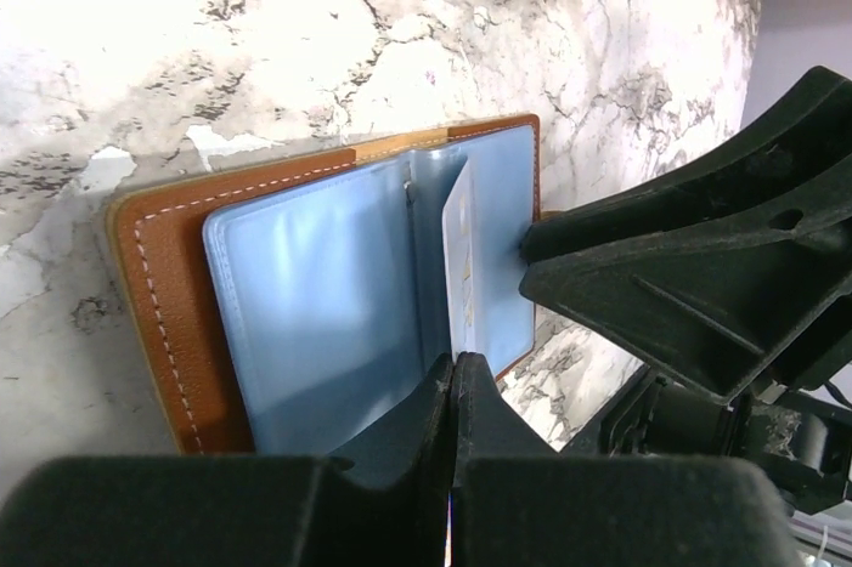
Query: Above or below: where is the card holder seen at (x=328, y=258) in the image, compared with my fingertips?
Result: In the image, the card holder seen at (x=328, y=258) is above the fingertips.
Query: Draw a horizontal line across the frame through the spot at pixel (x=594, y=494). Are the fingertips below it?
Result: No.
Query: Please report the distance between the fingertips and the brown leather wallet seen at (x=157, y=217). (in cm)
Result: Around 8.4 centimeters to the brown leather wallet seen at (x=157, y=217).
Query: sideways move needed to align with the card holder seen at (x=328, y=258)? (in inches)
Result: Should be 1.1 inches to the left.
